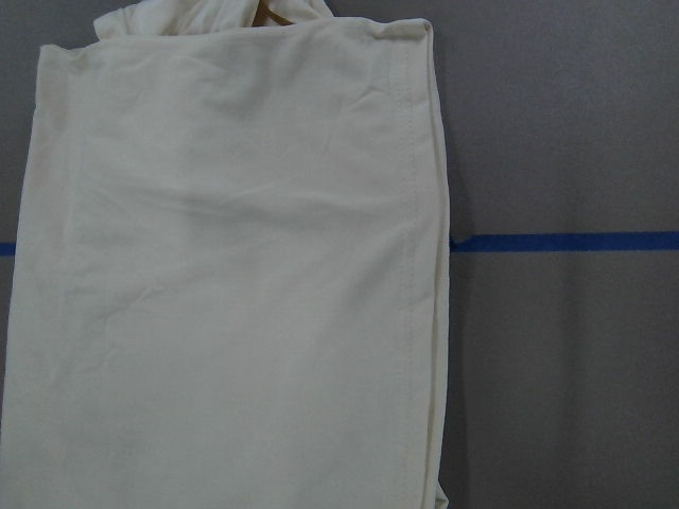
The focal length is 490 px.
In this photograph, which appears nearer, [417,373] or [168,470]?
[417,373]

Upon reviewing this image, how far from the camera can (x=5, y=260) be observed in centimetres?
36.3

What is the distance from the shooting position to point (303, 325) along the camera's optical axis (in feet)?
0.980

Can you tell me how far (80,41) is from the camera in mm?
361

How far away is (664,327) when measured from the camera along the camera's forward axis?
258mm

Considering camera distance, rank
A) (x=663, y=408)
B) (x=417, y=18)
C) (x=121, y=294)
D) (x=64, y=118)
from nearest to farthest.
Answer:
(x=663, y=408) < (x=417, y=18) < (x=121, y=294) < (x=64, y=118)

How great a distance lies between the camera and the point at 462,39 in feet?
0.962

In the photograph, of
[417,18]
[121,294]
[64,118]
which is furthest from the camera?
[64,118]

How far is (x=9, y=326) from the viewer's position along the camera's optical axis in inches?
13.82

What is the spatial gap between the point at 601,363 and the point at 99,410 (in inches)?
12.39

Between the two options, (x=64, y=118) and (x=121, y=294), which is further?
(x=64, y=118)

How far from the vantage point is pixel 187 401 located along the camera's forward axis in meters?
0.317

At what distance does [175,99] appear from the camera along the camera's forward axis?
33.7cm

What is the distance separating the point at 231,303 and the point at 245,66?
6.18 inches

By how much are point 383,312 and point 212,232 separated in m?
0.120

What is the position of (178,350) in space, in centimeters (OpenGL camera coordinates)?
(-10.6, -6.4, -32.1)

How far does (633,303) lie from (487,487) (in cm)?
12.8

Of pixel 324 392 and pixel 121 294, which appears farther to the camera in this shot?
pixel 121 294

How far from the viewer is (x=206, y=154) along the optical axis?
0.329 meters

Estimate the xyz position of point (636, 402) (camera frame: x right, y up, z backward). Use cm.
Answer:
(15.6, -7.9, -25.9)

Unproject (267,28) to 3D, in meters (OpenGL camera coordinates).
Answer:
(-0.048, 0.147, -0.321)

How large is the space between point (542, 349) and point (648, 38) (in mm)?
179

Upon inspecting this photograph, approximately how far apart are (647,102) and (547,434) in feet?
0.619
